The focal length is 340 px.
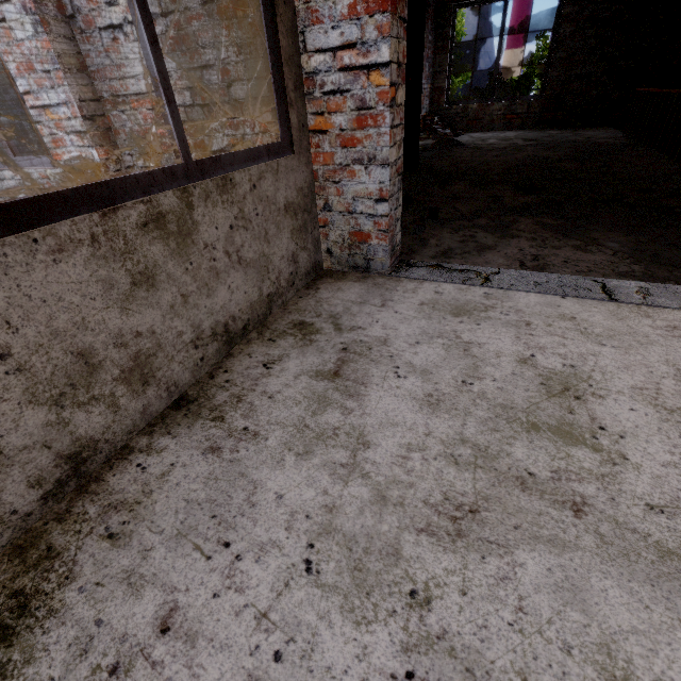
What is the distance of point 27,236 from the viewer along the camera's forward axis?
946mm

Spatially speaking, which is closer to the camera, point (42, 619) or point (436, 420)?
point (42, 619)

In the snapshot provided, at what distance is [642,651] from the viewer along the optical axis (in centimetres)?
75

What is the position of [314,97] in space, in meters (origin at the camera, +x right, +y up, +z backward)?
(-0.15, 1.41, -1.98)

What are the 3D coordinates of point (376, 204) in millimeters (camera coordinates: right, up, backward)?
(227, 865, -2172)

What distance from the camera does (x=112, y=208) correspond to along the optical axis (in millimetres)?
1137

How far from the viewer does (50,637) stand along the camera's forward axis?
85cm

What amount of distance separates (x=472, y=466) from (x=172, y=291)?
4.36ft

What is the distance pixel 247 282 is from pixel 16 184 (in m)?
3.75

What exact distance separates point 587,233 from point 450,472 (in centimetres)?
267

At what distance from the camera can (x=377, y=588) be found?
88 cm

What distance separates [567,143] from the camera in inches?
274

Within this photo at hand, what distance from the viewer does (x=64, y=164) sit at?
9.43 ft

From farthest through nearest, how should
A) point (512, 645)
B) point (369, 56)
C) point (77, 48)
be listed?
1. point (77, 48)
2. point (369, 56)
3. point (512, 645)

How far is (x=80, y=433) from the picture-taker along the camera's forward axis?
1.17 meters

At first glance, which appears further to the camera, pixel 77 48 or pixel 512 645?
pixel 77 48

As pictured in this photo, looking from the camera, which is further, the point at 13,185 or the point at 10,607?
the point at 13,185

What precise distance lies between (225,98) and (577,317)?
250 cm

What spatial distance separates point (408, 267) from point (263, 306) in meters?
1.12

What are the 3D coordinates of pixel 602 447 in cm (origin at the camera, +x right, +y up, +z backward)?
(90, -37, -117)

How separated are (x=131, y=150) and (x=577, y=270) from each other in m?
3.46

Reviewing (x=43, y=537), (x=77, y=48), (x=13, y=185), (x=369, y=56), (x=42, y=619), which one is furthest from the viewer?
(x=13, y=185)

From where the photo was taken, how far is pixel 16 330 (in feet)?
3.16
